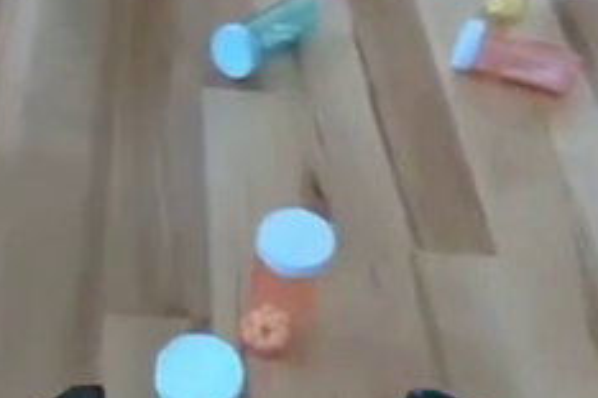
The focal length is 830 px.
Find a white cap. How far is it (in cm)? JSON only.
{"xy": [295, 230], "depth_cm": 28.5}
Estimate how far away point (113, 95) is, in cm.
40.5
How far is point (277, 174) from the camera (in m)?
0.385
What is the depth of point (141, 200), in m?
0.365
